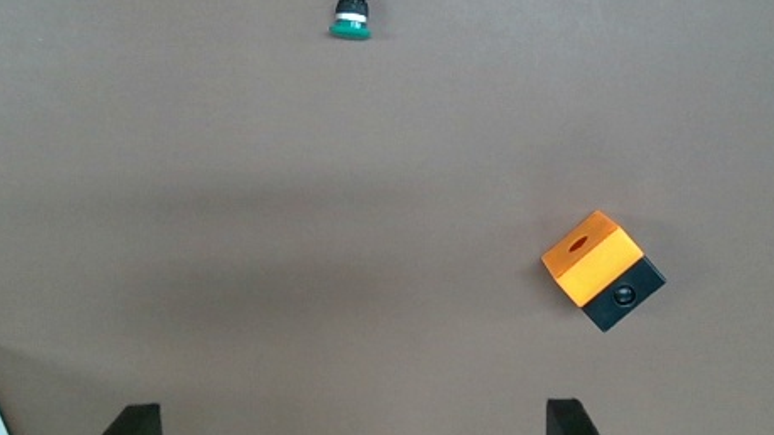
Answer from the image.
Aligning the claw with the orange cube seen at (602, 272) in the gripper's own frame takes 18.9 cm right and 6.9 cm down.
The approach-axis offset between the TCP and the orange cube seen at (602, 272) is 38.7 cm.
